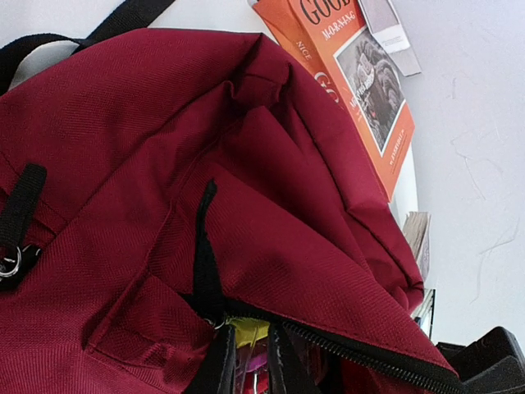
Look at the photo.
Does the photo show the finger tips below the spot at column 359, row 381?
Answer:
no
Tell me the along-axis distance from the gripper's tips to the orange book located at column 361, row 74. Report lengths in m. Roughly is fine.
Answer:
0.26 metres
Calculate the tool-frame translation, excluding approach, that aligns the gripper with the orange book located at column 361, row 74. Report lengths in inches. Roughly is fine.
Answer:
right: 5 inches, then up: 3 inches
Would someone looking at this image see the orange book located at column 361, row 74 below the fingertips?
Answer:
no
